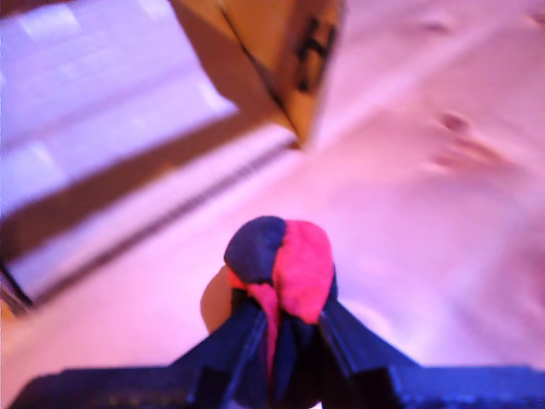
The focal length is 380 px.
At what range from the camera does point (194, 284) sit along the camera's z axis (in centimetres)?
15.7

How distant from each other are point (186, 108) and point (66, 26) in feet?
0.19

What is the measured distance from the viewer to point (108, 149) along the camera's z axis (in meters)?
0.17

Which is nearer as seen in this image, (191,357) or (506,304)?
(191,357)

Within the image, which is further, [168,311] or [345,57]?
[345,57]

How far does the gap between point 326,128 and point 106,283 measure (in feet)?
0.45

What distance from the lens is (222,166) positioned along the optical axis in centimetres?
18.9

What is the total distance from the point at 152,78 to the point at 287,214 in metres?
0.09

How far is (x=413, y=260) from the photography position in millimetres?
173

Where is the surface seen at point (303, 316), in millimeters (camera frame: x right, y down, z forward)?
(7, 28, 97)

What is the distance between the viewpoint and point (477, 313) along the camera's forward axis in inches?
6.38

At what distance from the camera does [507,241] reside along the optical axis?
0.18 m

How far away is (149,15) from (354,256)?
14.6 cm

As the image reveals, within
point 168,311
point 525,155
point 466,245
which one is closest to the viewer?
point 168,311

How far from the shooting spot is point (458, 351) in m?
0.15

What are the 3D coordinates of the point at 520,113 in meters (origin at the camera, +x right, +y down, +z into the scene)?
(0.153, -0.059, 0.241)

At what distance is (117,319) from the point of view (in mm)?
146

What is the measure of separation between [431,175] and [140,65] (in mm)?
154

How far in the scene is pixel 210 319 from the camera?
0.15m

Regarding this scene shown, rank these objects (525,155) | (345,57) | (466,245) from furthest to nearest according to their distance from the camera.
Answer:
(345,57), (525,155), (466,245)

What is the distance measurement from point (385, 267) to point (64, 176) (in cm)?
14.1

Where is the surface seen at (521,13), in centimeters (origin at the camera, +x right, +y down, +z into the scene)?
(20.5, -16.2, 31.9)

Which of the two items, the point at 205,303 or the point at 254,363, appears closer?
the point at 254,363
